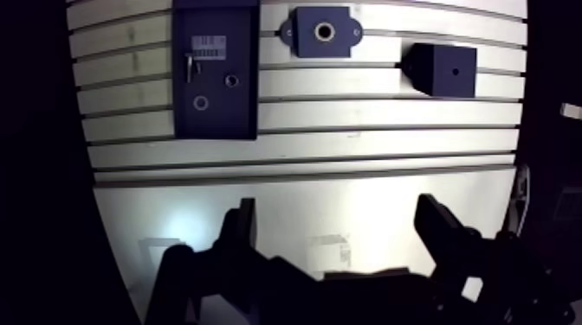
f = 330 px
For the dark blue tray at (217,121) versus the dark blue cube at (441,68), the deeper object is the dark blue tray.
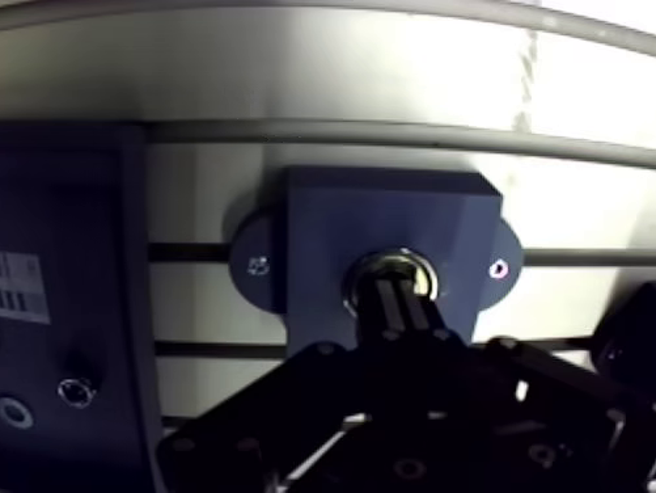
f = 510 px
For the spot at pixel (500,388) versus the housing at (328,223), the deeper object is the housing at (328,223).
